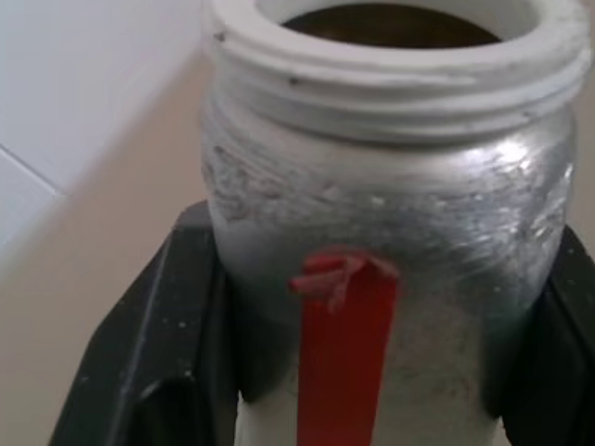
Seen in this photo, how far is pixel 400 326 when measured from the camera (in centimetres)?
6.3

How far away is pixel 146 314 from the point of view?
0.216ft

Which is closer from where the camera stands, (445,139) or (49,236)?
(445,139)

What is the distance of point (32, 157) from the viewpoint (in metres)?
0.532

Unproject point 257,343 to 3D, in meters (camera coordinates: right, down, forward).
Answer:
(-0.005, 0.014, 0.073)

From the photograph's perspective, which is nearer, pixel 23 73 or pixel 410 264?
pixel 410 264

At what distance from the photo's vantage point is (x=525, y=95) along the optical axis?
0.054 metres

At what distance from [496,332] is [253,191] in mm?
31

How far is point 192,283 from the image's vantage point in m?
0.069

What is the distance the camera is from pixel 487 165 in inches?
2.19

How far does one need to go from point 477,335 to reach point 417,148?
0.078 ft

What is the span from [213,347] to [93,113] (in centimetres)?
52.5

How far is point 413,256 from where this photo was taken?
0.058 meters

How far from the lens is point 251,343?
74mm

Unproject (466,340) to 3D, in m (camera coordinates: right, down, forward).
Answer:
(0.018, 0.013, 0.066)

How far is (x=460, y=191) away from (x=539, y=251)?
1.5 cm

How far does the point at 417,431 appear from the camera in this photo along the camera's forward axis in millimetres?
74

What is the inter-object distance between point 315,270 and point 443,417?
0.091 ft

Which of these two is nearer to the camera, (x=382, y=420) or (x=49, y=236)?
(x=382, y=420)

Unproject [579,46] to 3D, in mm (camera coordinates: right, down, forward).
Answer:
(27, -17, 55)
